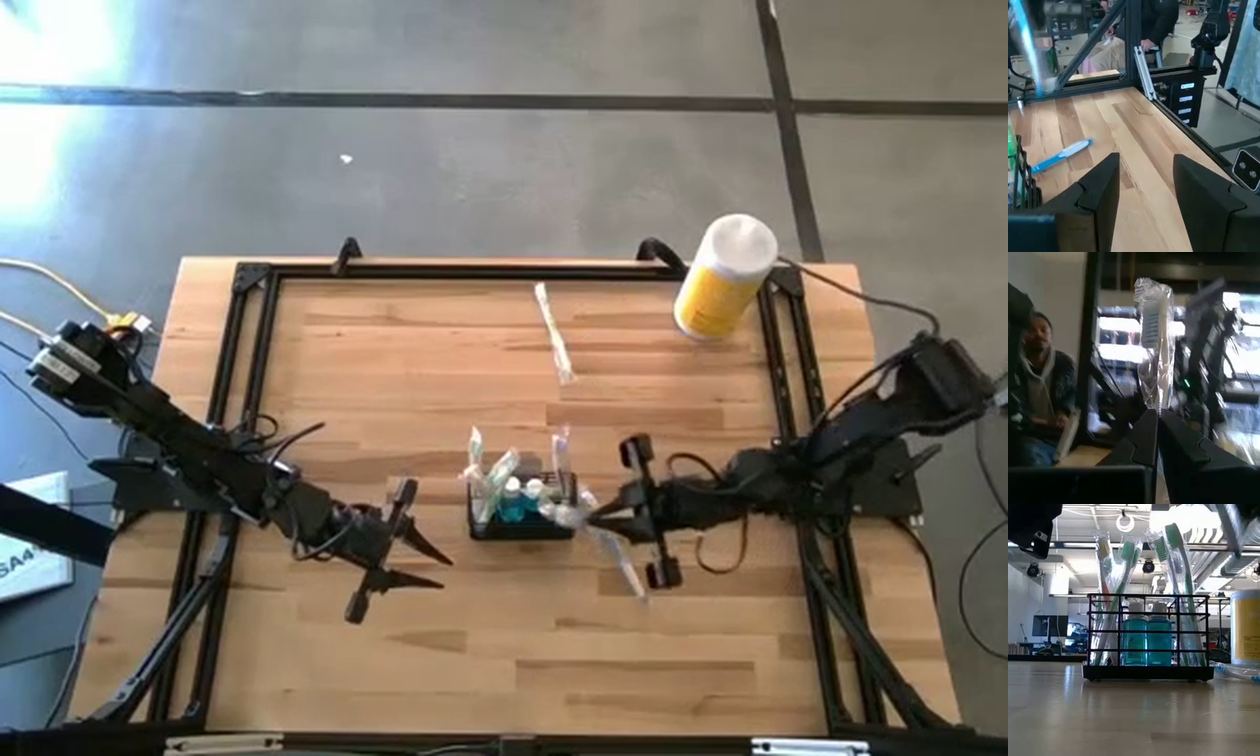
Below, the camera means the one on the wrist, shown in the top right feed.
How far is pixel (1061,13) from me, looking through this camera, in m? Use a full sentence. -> Looking through the camera, pixel (1061,13) is about 0.279m away.
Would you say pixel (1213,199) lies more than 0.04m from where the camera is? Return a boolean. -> True
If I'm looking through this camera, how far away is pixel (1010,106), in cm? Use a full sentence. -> Looking through the camera, pixel (1010,106) is about 55.7cm away.
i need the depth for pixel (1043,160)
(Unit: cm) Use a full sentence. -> The distance from the camera to pixel (1043,160) is 37.7cm.
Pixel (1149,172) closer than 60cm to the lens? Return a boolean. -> True
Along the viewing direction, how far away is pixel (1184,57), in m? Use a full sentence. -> The distance from the camera to pixel (1184,57) is 3.754m.
